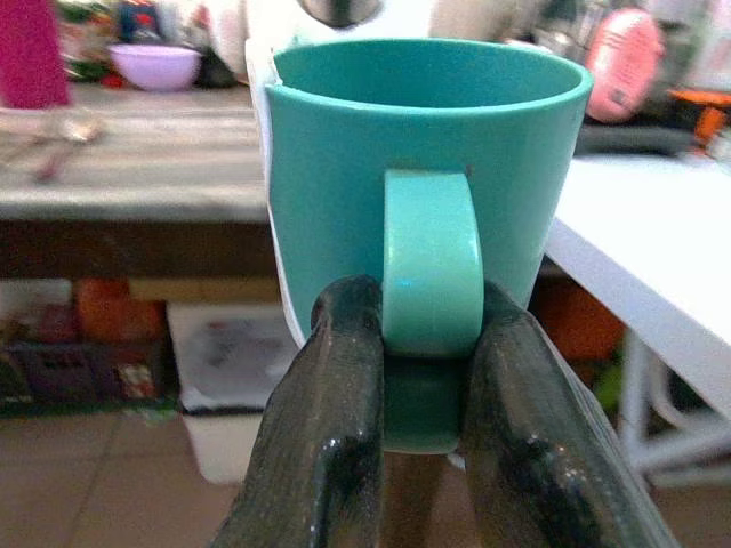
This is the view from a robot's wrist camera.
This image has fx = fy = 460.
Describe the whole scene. In the foreground, two dark gripper fingers pinch the handle of a teal mug. Behind it are a wooden surface with assorted items on it, including a purple bowl, and a white table on the right. Containers and other objects are stored below, above a tiled floor, and the background is blurry.
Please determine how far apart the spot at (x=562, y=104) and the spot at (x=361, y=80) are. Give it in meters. About 0.078m.
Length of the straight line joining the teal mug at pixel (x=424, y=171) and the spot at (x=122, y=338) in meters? It comes to 1.046m.
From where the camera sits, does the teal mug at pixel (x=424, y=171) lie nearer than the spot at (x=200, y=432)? yes
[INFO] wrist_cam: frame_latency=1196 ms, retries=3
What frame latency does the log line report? The log line reports a frame latency of 1196 ms.
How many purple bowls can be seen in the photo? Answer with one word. One
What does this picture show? A gripper with dark fingers is holding a teal mug by its handle in a cluttered room.
